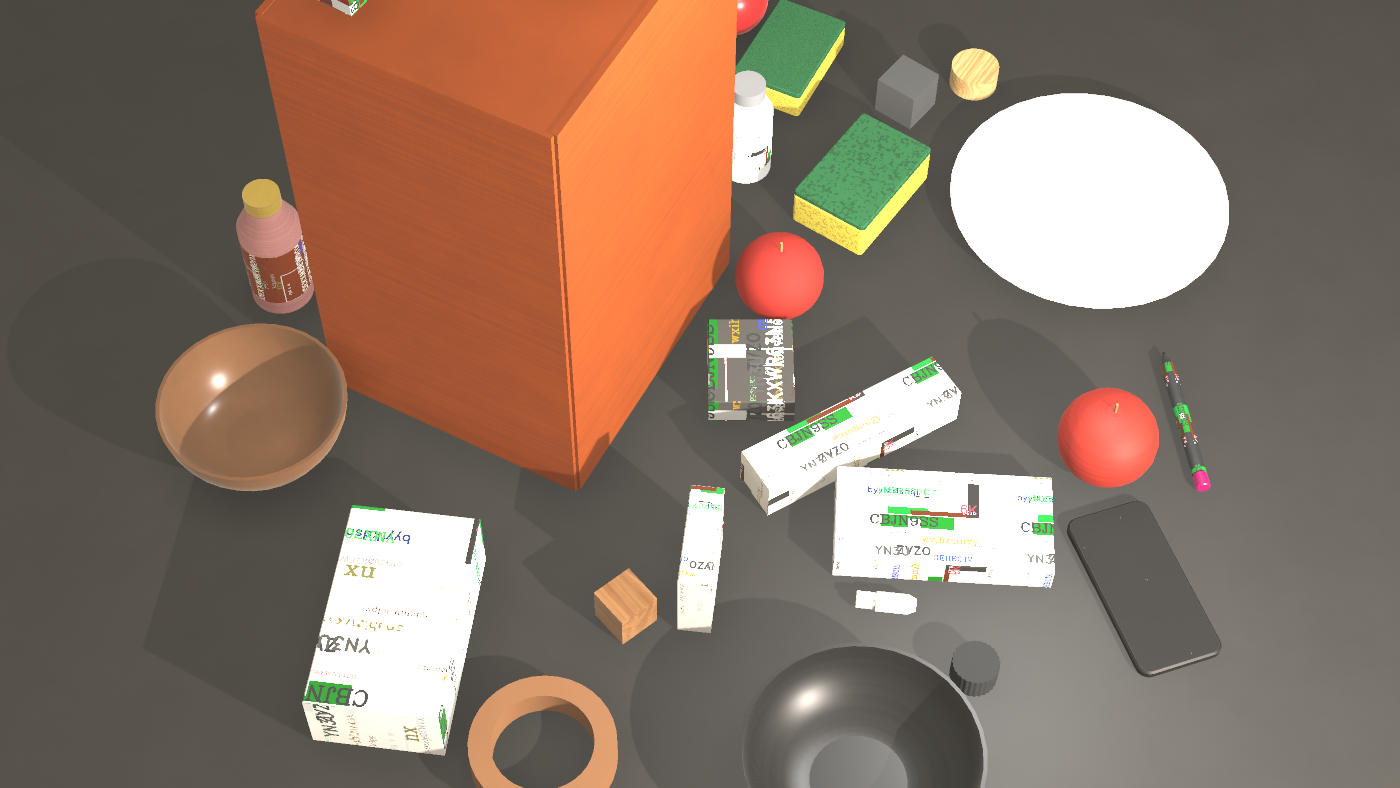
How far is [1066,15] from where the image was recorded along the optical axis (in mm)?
2101

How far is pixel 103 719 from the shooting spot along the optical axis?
1.682 metres

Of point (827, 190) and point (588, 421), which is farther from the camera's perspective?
point (827, 190)

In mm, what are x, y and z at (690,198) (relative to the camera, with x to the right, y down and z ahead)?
(-7, -152, 1759)

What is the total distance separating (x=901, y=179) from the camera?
1.934 metres

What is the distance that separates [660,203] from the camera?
169.7 centimetres

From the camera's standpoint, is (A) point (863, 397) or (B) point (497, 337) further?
(A) point (863, 397)

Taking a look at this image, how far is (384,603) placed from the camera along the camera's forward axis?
1669 mm

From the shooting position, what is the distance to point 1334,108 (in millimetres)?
2038

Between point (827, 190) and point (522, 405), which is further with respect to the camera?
point (827, 190)

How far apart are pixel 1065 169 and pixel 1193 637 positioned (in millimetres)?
472

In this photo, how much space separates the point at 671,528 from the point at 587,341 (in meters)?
0.192

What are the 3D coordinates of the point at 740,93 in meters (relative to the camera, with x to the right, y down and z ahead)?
(0.034, -0.253, 1.903)

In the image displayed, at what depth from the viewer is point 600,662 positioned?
5.618 ft

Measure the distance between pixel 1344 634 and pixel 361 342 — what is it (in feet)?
2.612

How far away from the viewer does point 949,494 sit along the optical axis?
177.1 cm

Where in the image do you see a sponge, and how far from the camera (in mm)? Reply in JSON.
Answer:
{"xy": [793, 53], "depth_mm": 2029}

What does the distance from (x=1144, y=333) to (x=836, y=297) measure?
26.0 cm
